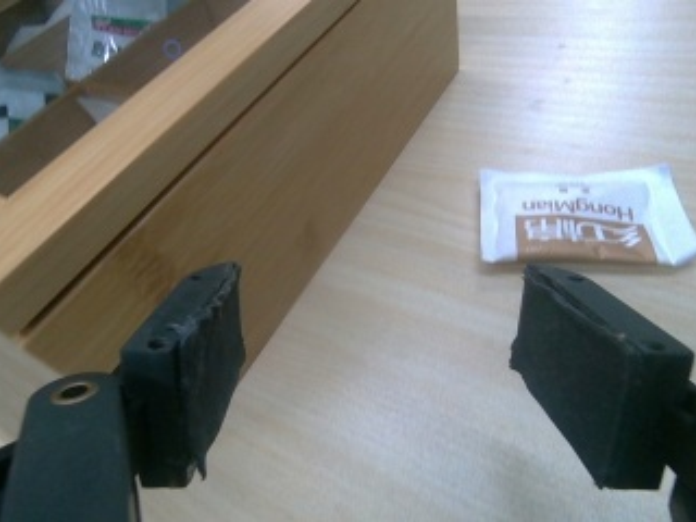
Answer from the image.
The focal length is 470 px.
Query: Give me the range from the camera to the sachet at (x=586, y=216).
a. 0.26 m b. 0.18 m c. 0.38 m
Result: b
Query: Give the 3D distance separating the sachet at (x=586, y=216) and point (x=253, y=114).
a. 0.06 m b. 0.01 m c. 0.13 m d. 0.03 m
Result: c
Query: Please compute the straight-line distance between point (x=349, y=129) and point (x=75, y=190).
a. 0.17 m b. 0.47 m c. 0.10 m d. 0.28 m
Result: c
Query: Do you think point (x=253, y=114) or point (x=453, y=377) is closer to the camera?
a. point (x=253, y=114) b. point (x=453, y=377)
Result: a
